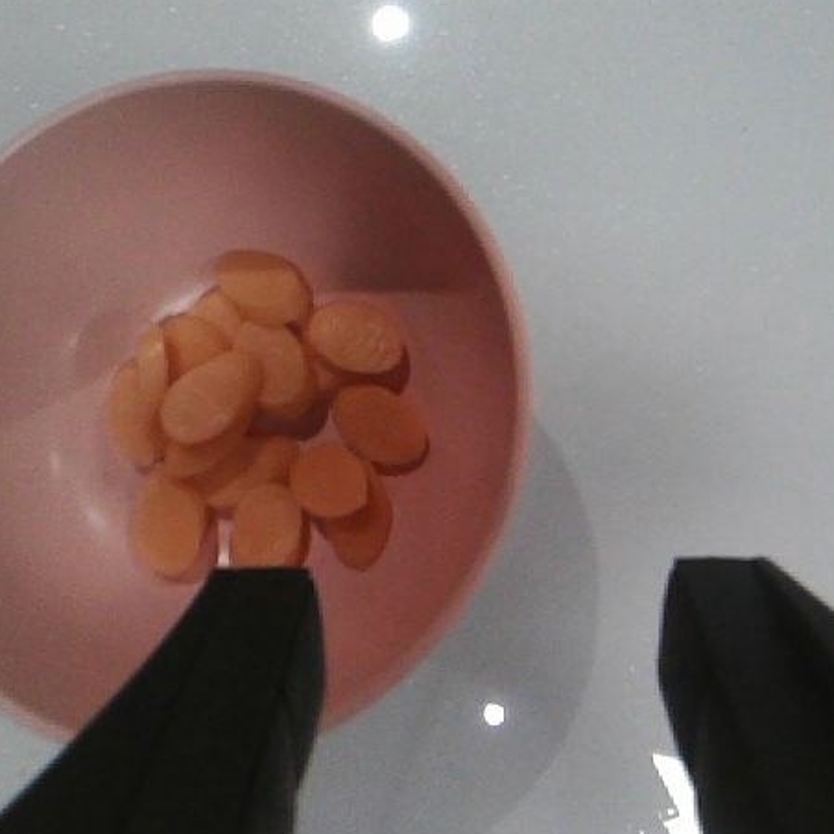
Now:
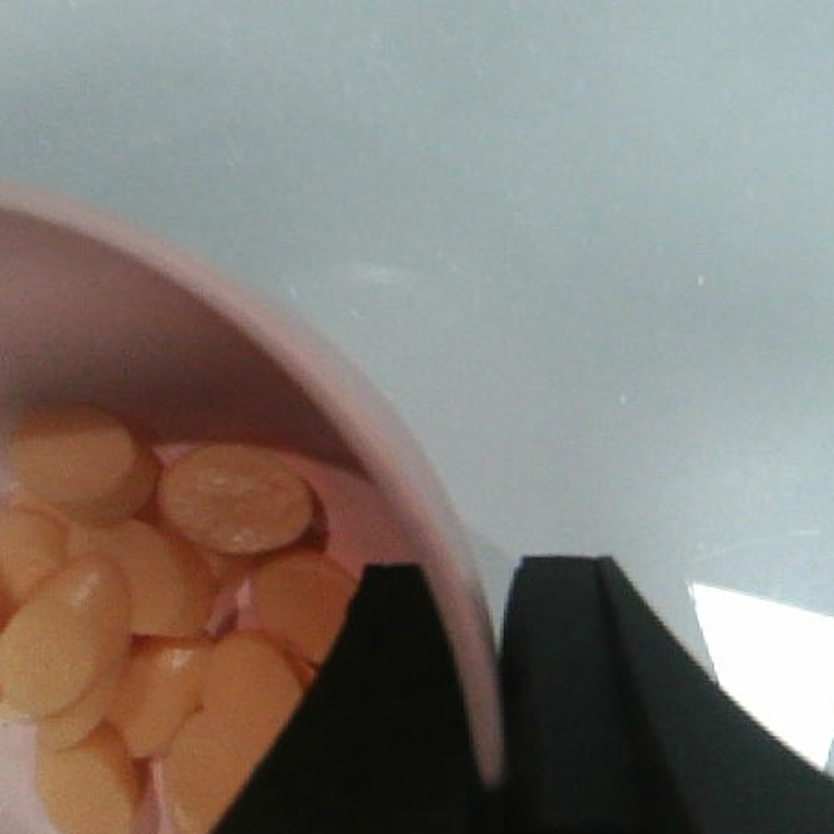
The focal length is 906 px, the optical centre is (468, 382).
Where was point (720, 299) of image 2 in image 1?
[606, 192]
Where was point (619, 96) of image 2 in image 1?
[527, 46]
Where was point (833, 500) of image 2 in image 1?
[699, 345]
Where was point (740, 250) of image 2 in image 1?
[620, 155]
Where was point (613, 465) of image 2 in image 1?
[525, 322]
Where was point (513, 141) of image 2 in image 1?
[448, 78]
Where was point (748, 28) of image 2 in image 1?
[620, 0]
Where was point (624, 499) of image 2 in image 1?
[534, 348]
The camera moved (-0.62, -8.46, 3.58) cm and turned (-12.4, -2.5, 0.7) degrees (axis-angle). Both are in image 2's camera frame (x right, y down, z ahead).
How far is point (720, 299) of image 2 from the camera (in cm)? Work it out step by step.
Match in image 1: (606, 192)
Lens distortion: small
Corrected for the turn = (606, 192) rotated by (12.4, 2.5, -0.7) degrees = (655, -31)
Disparity in y = -31 - 299 = -330 px
Pixels from centre = -31 - 382 = -413 px
Depth = (focal length * move down - pixels from centre * move ahead) / disparity = (906 * (-8.46) - (-413) * 3.58) / (-330) = (-7664.76 - (-1478.54)) / (-330) = -6186.22 / (-330) = 18.7 cm
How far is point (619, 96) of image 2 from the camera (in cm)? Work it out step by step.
Match in image 1: (527, 46)
Lens distortion: small
Corrected for the turn = (527, 46) rotated by (12.4, 2.5, -0.7) degrees = (570, -204)
Disparity in y = -204 - 96 = -300 px
Pixels from centre = -204 - 382 = -586 px
Depth = (focal length * move down - pixels from centre * move ahead) / disparity = (906 * (-8.46) - (-586) * 3.58) / (-300) = (-7664.76 - (-2097.88)) / (-300) = -5566.88 / (-300) = 18.6 cm
